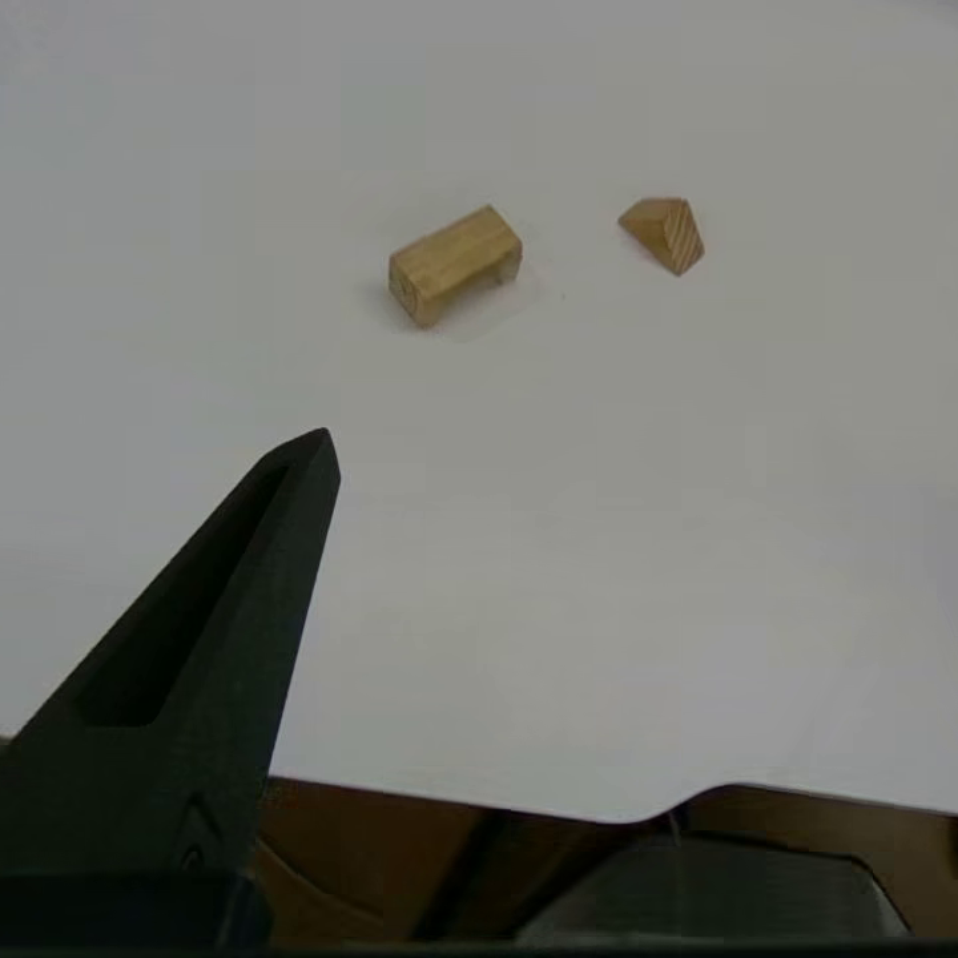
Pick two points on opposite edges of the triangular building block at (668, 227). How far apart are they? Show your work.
Real size ≈ 4.5 cm
Endpoints: (640, 200), (700, 257)
Size in the image = √((700 − 640)² + (257 − 200)²) = 83 px
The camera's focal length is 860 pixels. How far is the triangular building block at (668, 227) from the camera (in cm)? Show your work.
Depth = focal length × real size / size in the image = 860 × 4.5 / 83 = 46.6 cm
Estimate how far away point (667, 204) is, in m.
0.469
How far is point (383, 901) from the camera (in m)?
0.970
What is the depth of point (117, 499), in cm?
36.5
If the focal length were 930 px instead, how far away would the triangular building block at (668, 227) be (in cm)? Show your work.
Depth = focal length × real size / size in the image = 930 × 4.5 / 83 = 50.4 cm
